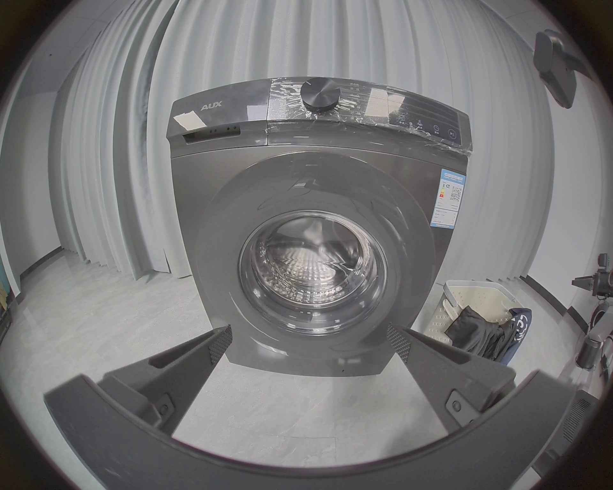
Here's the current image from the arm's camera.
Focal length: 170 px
Which of the point at (410, 359) and the point at (447, 242) is at the front, depth-wise? Tell me briefly.
Answer:
The point at (410, 359) is closer to the camera.
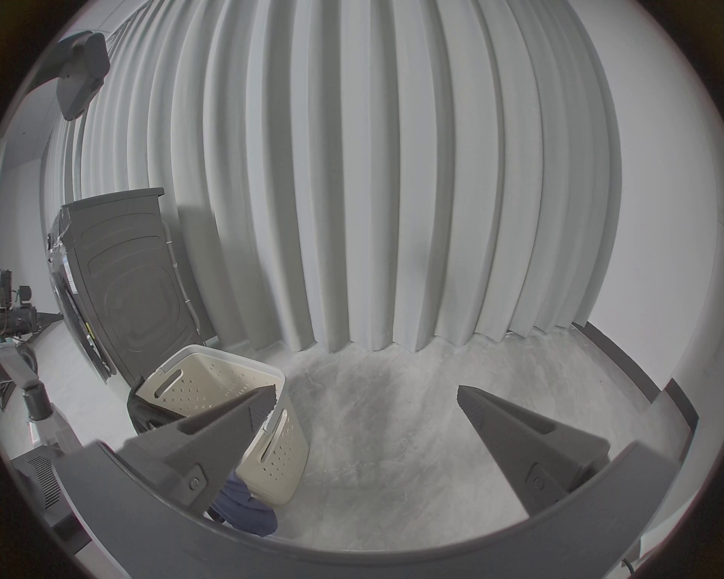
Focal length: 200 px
Which of the bare floor near (422, 438) and the basket near (195, 354) is at the front, depth-wise? Tell me briefly.
Answer:
The basket is closer to the camera.
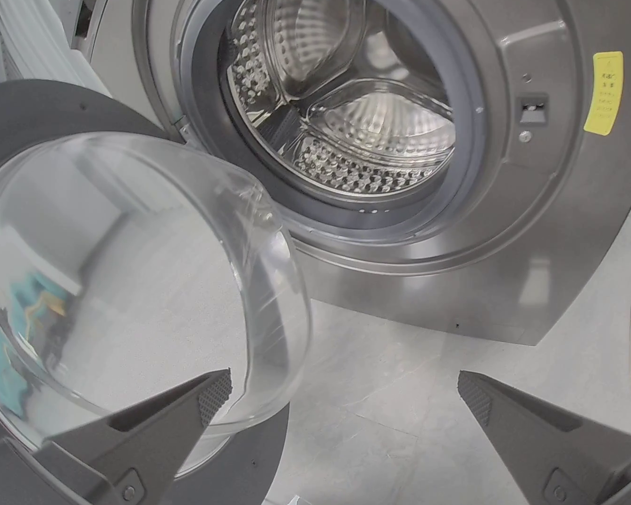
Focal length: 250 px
Which of the point at (298, 61) and the point at (141, 331) is at the front, depth-wise? Tell me briefly.
Answer:
The point at (298, 61) is closer to the camera.
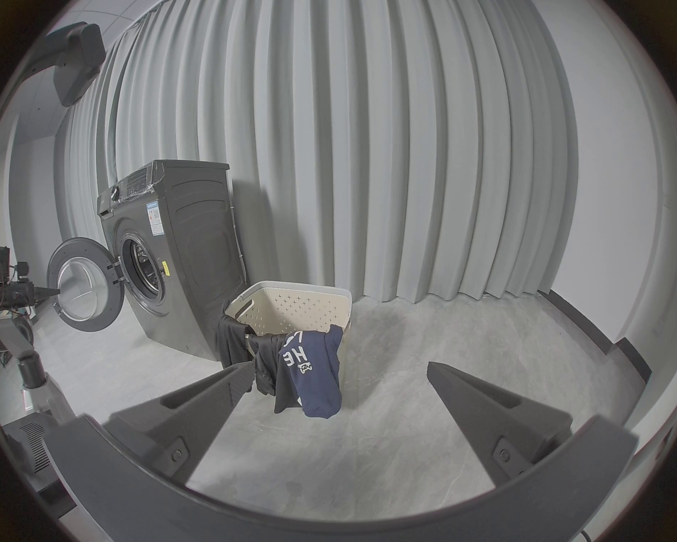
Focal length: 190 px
Which of the point at (382, 219) and the clothes near (308, 368) is at the front, depth-wise? Tell me briefly.
Answer:
The clothes near (308, 368) is closer to the camera.
